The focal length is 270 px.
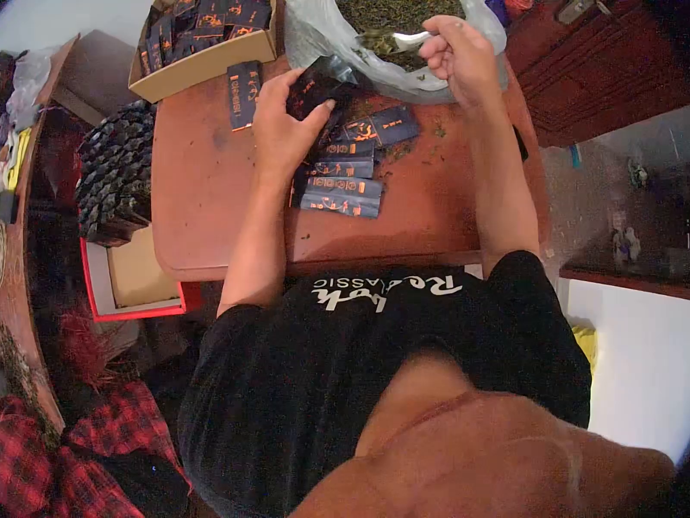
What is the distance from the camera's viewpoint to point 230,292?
13.55 inches

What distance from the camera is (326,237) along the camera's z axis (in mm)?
394

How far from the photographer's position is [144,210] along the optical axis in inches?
17.67

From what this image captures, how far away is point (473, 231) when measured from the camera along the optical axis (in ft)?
1.314

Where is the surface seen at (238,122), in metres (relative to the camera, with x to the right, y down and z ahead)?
(-0.171, -0.225, 0.368)

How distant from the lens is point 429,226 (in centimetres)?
39.9

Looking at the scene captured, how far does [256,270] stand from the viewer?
1.099 ft

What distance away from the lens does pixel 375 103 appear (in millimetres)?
376

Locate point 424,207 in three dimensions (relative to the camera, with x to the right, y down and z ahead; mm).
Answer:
(125, -80, 396)

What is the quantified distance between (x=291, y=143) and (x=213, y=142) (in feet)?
0.589

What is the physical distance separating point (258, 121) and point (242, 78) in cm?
17.4

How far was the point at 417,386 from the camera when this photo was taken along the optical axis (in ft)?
0.570

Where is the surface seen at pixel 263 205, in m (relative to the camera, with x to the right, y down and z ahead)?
(-0.100, -0.067, 0.314)

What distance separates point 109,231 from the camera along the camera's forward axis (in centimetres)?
45.1
